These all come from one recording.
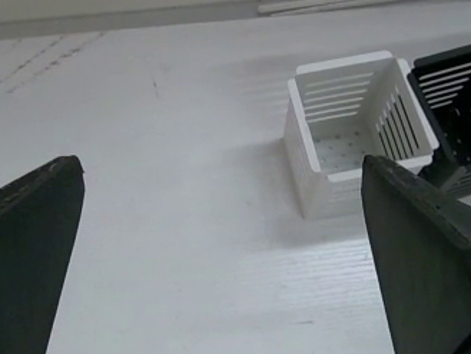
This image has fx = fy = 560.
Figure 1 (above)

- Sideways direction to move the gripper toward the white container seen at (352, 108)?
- right
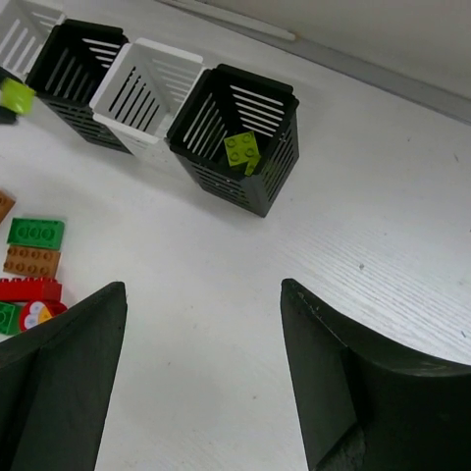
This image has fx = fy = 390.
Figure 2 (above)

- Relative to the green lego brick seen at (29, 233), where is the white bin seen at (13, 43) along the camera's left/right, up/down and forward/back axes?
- left 12 millimetres, up 207 millimetres and back 14 millimetres
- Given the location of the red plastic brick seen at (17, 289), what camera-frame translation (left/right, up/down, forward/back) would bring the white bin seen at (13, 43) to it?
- right 16 millimetres, down 266 millimetres and back 21 millimetres
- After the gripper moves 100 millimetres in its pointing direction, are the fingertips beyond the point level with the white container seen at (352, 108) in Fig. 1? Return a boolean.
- false
